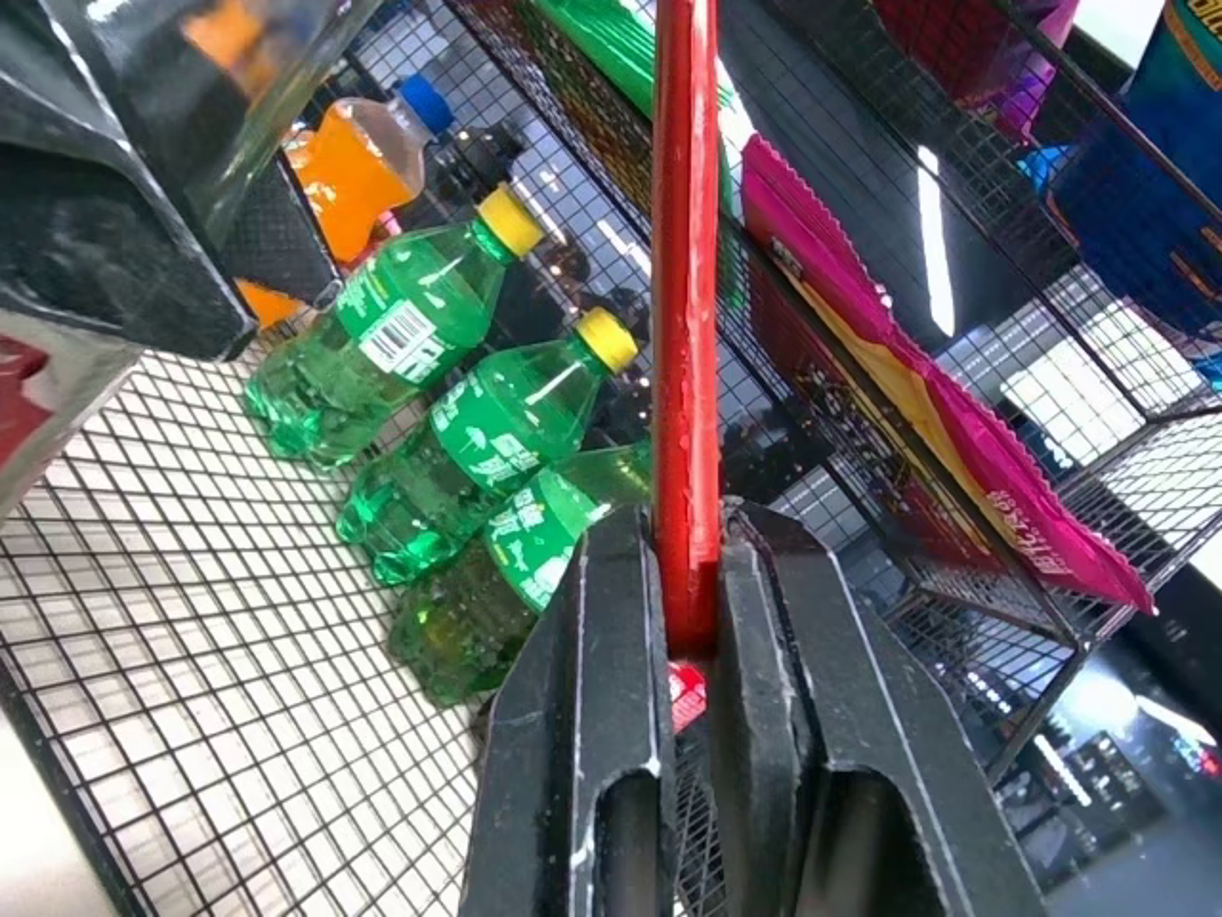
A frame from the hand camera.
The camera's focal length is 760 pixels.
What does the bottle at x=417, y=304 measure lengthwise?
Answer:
16 centimeters
